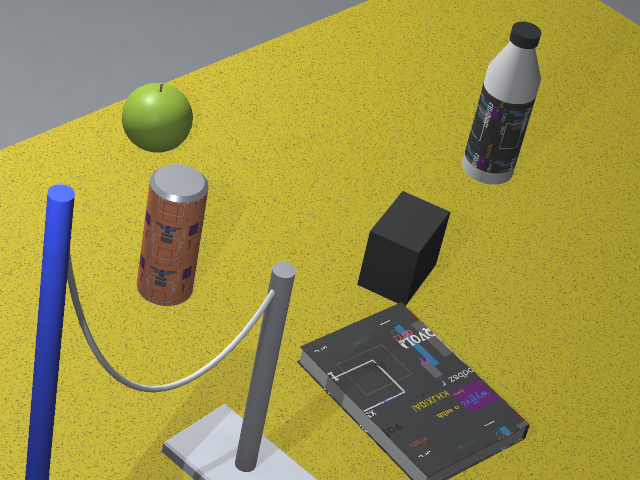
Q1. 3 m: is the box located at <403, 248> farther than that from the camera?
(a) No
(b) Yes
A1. a

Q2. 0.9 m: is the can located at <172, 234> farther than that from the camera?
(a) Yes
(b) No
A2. a

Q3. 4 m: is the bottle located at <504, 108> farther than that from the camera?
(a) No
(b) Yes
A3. a

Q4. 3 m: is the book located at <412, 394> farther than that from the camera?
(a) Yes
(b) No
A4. b

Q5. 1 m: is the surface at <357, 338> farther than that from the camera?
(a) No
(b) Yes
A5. b

